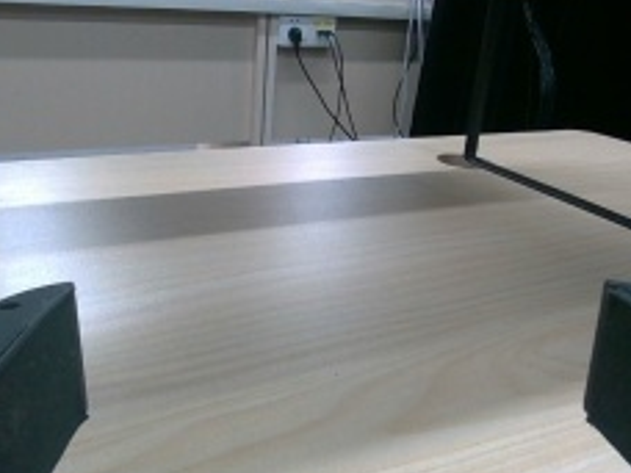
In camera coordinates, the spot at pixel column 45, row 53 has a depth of 126 centimeters.
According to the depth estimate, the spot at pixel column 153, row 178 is 43 centimeters from the camera.
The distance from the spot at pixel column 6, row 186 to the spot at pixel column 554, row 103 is 119 centimeters.
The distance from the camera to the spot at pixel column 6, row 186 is 39 centimeters.
